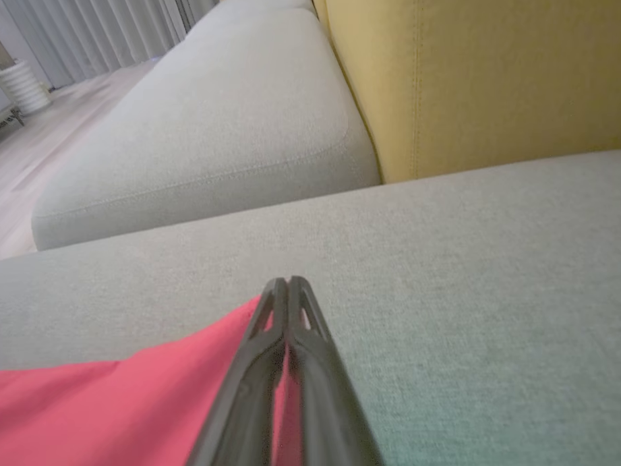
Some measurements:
Seen from the camera, the point at (107, 9) lies at a depth of 3.0 metres.
Looking through the camera, the point at (504, 120) is about 0.4 metres away.
The estimated depth of the point at (356, 278) from the camera is 0.2 metres.
